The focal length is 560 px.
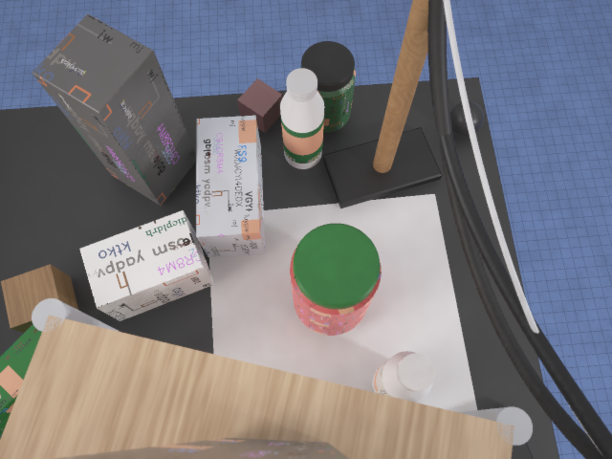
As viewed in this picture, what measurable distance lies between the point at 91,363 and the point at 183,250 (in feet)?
0.78

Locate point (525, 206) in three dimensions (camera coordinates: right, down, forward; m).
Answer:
(0.562, -0.060, 1.427)

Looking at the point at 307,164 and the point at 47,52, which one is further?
the point at 47,52

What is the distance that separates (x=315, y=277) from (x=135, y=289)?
18.9 cm

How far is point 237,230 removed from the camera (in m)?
0.56

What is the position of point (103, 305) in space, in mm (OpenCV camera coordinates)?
(-196, 74, 541)

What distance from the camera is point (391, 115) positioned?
0.53 meters

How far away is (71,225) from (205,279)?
0.600 feet

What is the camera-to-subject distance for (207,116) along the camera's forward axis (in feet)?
2.27

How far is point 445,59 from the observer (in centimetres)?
41.0

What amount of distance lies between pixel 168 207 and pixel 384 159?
0.26 meters

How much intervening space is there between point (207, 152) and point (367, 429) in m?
0.37

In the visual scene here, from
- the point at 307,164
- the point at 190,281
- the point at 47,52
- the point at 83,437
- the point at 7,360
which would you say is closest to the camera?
the point at 83,437

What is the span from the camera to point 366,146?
0.66 metres

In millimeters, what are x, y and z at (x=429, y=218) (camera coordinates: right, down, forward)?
(144, -13, 646)

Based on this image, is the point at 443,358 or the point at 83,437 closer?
the point at 83,437

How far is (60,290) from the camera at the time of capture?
57.9 centimetres

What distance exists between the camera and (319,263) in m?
0.48

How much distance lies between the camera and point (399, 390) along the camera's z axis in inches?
18.84

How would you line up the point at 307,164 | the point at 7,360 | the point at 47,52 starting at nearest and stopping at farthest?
the point at 7,360, the point at 307,164, the point at 47,52

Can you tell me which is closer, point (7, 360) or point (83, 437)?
point (83, 437)

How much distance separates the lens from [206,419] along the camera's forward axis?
31.7cm

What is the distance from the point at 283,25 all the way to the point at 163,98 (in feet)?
3.89
